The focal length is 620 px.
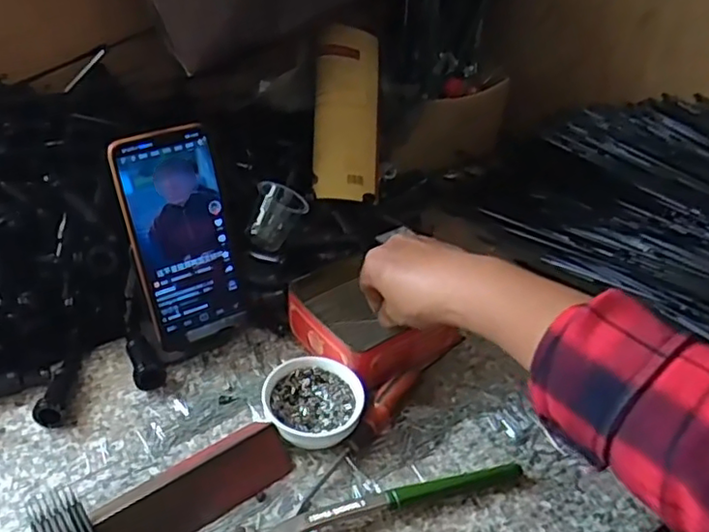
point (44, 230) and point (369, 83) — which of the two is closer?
point (44, 230)

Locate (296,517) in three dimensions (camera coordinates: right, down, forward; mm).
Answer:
(-37, 158, 391)

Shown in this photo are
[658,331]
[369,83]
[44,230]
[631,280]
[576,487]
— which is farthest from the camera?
[369,83]

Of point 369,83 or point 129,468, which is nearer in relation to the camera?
point 129,468

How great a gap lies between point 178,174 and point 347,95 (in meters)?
0.315

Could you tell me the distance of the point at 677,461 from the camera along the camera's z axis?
0.320m

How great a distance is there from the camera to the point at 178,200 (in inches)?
18.21

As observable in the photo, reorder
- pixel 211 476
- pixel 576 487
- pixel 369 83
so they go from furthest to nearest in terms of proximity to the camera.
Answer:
1. pixel 369 83
2. pixel 576 487
3. pixel 211 476

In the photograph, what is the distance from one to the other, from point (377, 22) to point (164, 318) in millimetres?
478

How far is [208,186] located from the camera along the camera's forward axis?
0.473 m

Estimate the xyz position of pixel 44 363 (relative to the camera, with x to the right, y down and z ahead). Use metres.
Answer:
(-0.249, 0.078, 0.482)

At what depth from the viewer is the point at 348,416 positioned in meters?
0.445

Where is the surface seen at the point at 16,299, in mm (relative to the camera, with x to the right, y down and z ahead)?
(-270, 27, 476)

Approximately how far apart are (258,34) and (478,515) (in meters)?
0.466

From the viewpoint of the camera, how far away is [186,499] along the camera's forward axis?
0.385m

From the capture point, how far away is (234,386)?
1.592 ft

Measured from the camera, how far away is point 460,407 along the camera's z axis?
490 mm

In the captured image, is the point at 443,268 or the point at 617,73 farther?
the point at 617,73

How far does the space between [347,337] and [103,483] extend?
0.732 feet

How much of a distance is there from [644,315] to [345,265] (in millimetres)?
267

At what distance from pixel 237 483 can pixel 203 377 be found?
0.375 ft

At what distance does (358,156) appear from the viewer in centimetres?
70.7

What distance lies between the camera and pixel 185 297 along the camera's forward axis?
485mm
